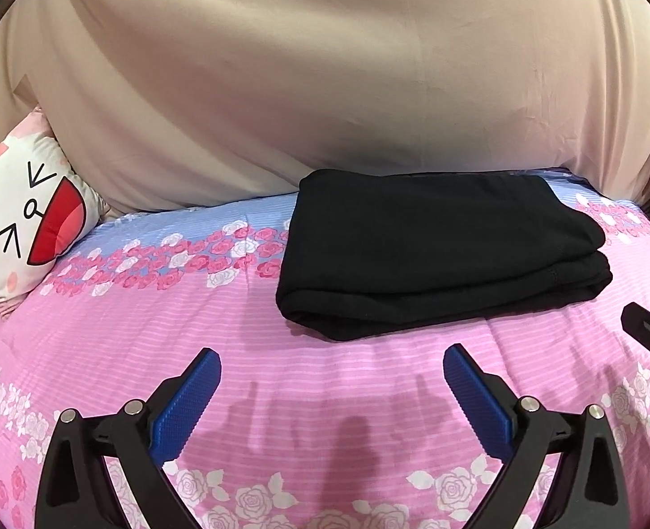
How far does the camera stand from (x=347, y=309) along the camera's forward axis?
192 mm

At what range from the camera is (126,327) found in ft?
0.785

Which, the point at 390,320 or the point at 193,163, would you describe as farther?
the point at 193,163

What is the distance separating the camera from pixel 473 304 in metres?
0.199

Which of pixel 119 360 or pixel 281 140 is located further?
pixel 281 140

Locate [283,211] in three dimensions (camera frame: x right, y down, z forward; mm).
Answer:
(-66, -84, 422)

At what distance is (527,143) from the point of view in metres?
0.305

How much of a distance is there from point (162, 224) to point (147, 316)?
0.258 m

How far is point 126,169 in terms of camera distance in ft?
1.253

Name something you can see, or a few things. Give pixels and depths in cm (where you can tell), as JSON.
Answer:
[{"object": "pink floral bedsheet", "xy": [153, 335], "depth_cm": 22.9}, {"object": "white cartoon-face pillow", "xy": [23, 227]}, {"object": "black pants", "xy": [439, 249]}, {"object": "beige cloth-covered backdrop", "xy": [332, 88], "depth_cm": 26.9}]

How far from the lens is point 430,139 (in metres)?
0.318

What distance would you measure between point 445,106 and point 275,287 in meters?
0.300

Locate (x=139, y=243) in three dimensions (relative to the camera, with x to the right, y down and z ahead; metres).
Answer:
(-0.327, -0.037, 0.400)

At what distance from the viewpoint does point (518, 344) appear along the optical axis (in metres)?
0.176

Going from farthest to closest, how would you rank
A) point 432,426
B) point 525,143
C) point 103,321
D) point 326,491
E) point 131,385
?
point 525,143 > point 103,321 > point 131,385 > point 432,426 > point 326,491

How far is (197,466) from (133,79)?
18.63 inches

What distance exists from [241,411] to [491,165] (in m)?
0.449

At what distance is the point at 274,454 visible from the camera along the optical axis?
138mm
